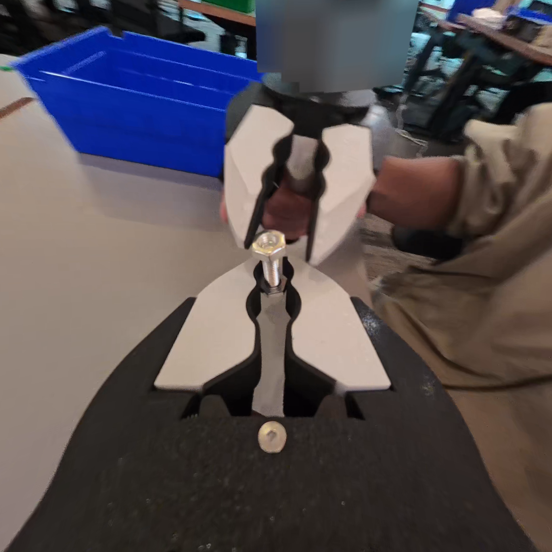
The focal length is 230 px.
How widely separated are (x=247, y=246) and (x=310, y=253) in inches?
1.05

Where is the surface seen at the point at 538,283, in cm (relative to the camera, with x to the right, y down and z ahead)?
(28.2, 0.8, 24.9)

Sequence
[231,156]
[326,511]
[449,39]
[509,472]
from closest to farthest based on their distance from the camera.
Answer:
[326,511]
[231,156]
[509,472]
[449,39]

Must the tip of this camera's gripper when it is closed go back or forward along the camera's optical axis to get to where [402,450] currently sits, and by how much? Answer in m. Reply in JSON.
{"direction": "back", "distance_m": 0.096}

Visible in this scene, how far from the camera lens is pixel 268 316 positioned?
0.816 feet

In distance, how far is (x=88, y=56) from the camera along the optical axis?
1.160 feet

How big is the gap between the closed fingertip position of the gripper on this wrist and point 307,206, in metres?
0.066

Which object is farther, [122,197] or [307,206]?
[122,197]

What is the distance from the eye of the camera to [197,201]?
0.331 meters

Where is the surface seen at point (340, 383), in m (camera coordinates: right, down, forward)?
(0.018, 0.030, 0.063)

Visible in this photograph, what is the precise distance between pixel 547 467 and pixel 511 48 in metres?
2.187

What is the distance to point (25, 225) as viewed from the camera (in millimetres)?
264

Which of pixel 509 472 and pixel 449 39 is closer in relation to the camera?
pixel 509 472

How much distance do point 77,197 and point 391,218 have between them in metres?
0.419

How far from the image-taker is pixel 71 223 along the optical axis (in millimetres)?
276

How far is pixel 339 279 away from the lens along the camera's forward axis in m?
0.293

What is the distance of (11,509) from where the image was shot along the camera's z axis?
146 millimetres

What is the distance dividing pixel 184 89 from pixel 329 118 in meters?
0.430

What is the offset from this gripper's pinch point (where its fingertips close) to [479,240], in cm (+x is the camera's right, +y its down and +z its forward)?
(26.7, -3.7, 16.0)

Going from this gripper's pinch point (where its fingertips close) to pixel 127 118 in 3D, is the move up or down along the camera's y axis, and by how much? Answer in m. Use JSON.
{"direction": "up", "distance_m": 0.192}

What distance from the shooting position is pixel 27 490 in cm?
15.2

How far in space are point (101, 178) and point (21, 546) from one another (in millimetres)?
397

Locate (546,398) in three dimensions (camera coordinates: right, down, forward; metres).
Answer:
(0.278, 0.126, 0.238)

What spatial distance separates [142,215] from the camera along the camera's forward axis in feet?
0.985

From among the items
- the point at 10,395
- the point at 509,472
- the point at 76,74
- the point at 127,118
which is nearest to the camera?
the point at 10,395

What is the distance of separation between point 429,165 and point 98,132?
1.450ft

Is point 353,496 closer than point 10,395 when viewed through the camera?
Yes
